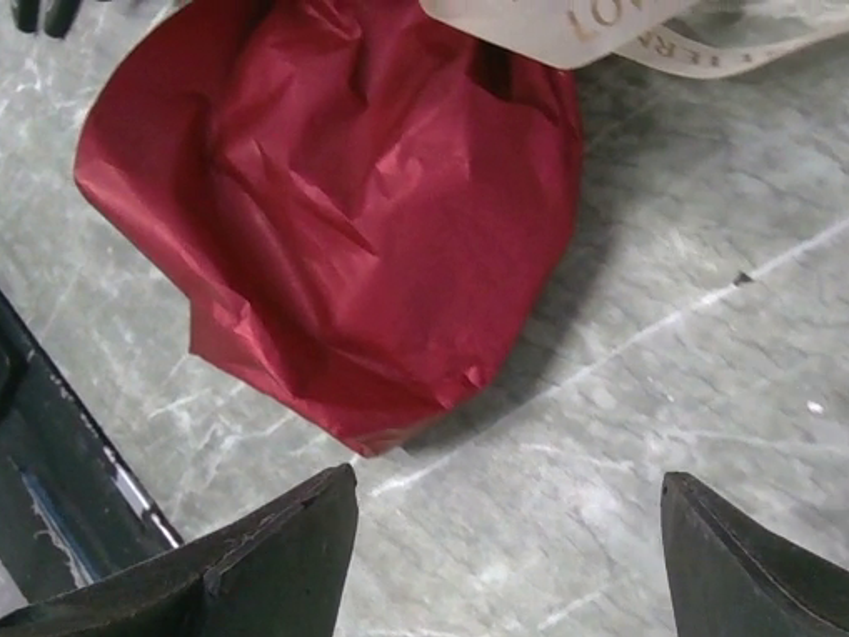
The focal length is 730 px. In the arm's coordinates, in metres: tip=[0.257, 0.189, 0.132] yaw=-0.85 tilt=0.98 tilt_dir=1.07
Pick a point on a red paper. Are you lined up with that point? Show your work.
Red paper: pixel (329, 154)
Spot straight below the gripper: (675, 458)
Offset right in the picture ≈ -0.098 m
Offset up in the picture ≈ 0.103 m
Picture right, in the arm's axes = (cos(yaw), sin(yaw)) = (cos(-0.85), sin(-0.85)) = (0.660, -0.751)
Picture up, in the arm's axes = (-sin(yaw), cos(yaw)) = (0.751, 0.660)
Move = offset right * picture right + offset up * picture up = -0.098 * (0.660, -0.751) + 0.103 * (0.751, 0.660) = (0.013, 0.142) m
New position = tip + move = (0.257, 0.189) + (0.013, 0.142) = (0.270, 0.331) m
Distance to move = sqrt(0.013^2 + 0.142^2) = 0.143 m
Lined up (within 0.02 m)? 0.143 >= 0.02, so no
